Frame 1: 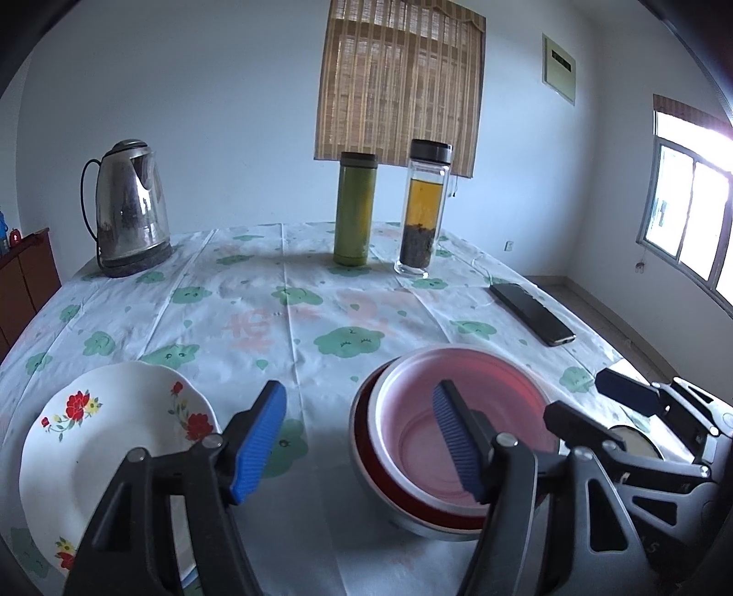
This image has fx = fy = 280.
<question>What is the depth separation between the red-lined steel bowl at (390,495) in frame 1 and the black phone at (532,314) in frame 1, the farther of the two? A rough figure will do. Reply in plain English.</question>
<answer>By about 26 centimetres.</answer>
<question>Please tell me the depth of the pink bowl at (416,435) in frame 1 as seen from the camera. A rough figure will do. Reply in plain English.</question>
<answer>Estimated at 18 centimetres.</answer>
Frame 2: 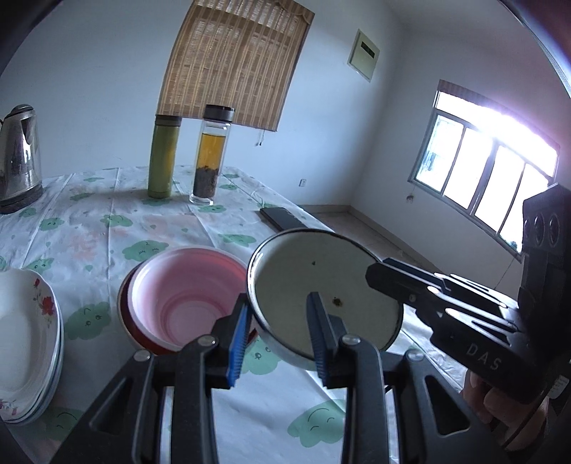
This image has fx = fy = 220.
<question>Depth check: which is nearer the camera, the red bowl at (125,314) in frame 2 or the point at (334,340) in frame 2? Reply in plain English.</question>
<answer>The point at (334,340) in frame 2.</answer>
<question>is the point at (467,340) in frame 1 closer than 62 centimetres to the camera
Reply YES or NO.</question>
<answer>YES.</answer>
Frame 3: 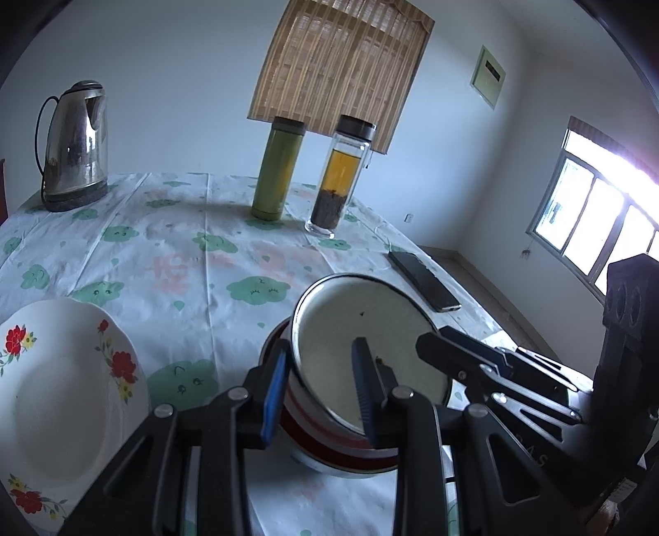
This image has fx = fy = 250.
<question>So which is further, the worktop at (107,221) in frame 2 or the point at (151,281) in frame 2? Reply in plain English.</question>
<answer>I'd go with the worktop at (107,221) in frame 2.</answer>
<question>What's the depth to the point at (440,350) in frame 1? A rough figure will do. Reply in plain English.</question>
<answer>Looks like 18 centimetres.</answer>
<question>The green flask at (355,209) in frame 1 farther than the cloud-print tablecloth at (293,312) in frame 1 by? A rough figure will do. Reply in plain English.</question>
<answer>Looks like 9 centimetres.</answer>
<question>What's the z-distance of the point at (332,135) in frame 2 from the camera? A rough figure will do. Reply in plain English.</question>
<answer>Estimated at 242 centimetres.</answer>
